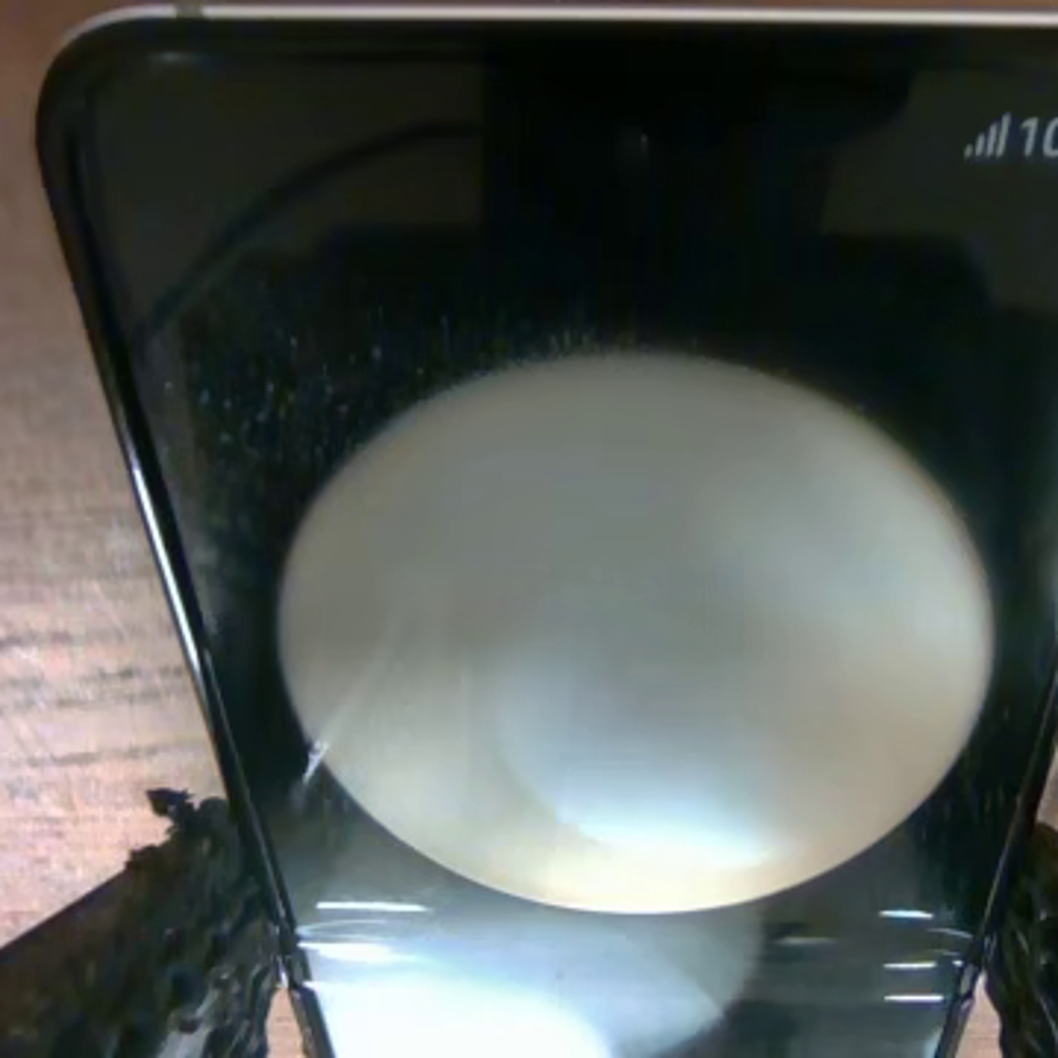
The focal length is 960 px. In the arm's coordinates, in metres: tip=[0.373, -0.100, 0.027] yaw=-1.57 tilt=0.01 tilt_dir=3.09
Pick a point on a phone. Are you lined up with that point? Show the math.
Phone: at (777, 245)
Spot straight below the gripper: (640, 868)
Gap right in the picture ~ 0.008 m
Gap up in the picture ~ 0.062 m
Picture right, in the arm's axes = (cos(yaw), sin(yaw)) = (cos(-1.57), sin(-1.57)) = (0.001, -1.000)
Picture up, in the arm's axes = (-sin(yaw), cos(yaw)) = (1.000, 0.001)
Move = gap right * picture right + gap up * picture up = 0.008 * (0.001, -1.000) + 0.062 * (1.000, 0.001) = (0.062, -0.008) m
Goal = tip + move = (0.373, -0.100) + (0.062, -0.008) = (0.435, -0.108) m
Length of the move = sqrt(0.062**2 + (-0.008)**2) = 0.063 m
Lined up (within 0.02 m)? 0.063 >= 0.02, so no
